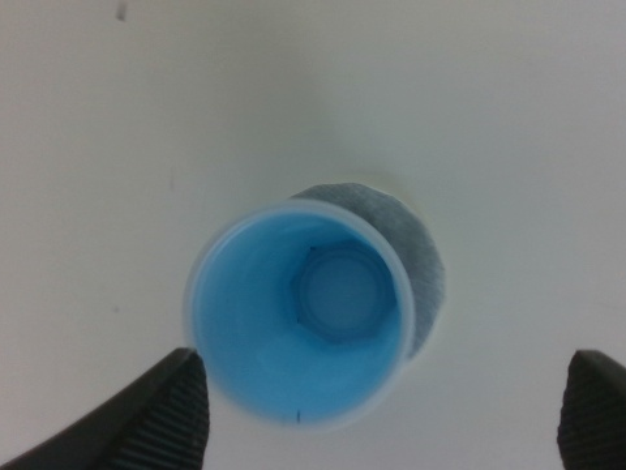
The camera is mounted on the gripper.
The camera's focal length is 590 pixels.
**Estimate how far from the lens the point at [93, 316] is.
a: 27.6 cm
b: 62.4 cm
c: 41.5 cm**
a

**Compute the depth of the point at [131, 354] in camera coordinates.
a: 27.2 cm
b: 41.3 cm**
a

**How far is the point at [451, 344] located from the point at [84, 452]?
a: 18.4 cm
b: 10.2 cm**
a

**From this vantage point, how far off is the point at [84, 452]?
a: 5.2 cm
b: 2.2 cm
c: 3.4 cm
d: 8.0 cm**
d

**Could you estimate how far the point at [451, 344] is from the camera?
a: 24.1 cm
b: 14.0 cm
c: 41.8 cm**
a

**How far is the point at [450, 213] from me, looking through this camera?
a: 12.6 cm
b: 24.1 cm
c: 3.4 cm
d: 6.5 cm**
b

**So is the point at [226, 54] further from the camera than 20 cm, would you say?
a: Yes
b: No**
a

